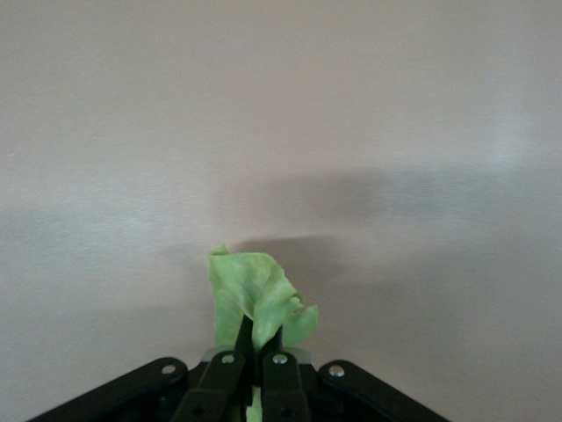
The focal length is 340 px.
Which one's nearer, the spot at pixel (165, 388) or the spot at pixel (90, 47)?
The spot at pixel (165, 388).

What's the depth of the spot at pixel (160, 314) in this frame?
~7.8 inches.

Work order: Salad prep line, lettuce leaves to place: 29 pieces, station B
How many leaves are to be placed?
29 pieces

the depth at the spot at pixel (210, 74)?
~7.7 inches.

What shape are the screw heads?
Round

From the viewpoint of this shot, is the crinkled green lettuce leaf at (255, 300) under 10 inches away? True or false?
True.

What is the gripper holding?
A piece of green lettuce

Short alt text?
Black gripper holding a lettuce leaf above a plain, shiny surface

